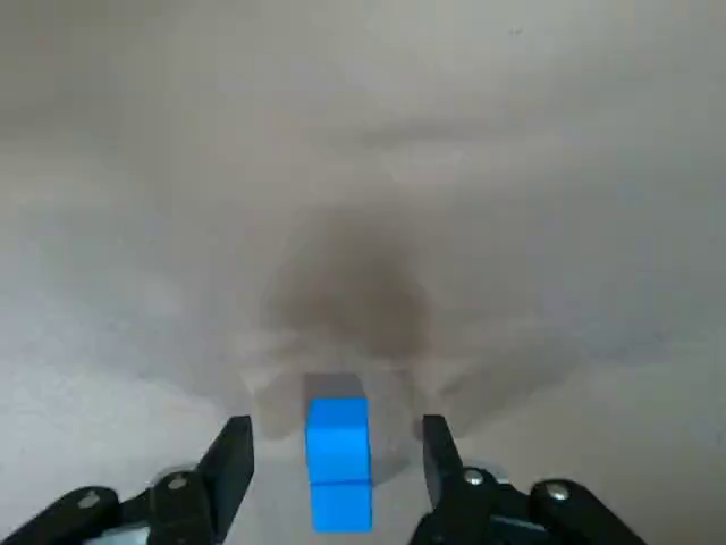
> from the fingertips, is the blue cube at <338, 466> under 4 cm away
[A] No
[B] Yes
[B]
